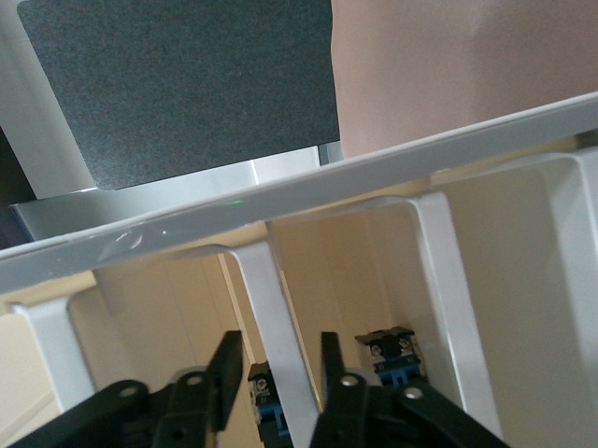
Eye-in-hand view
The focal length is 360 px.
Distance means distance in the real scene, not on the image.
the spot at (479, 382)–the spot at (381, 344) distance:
3.0 inches
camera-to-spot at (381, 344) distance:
8.1 inches
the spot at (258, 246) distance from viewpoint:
4.9 inches
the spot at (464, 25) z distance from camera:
9.1 inches
